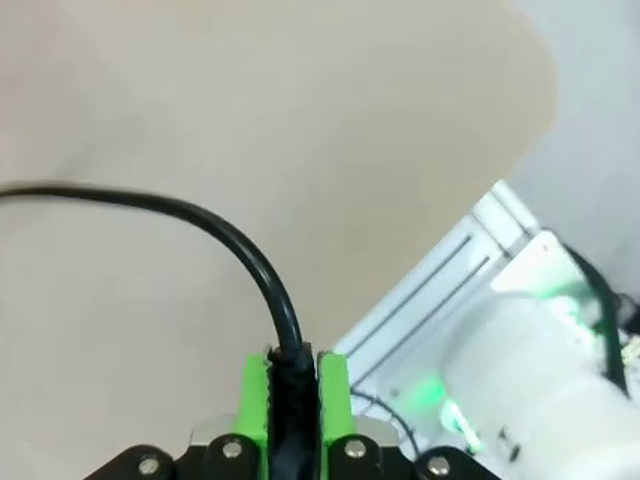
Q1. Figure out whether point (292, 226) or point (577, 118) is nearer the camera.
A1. Looks like point (292, 226).

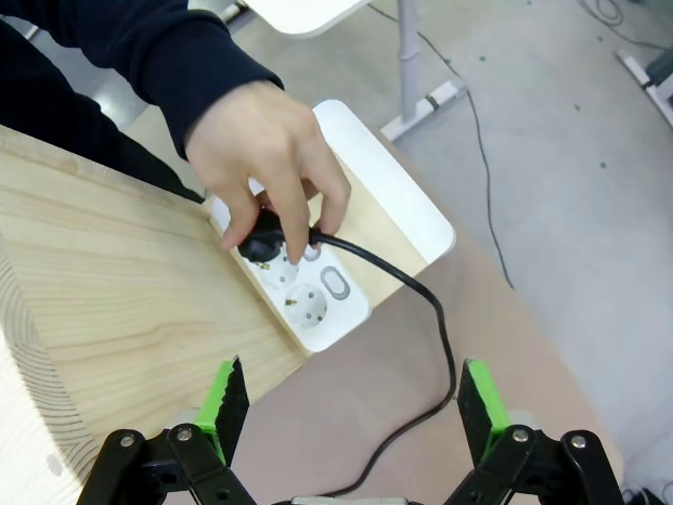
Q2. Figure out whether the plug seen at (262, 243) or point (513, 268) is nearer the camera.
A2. Looks like the plug seen at (262, 243).

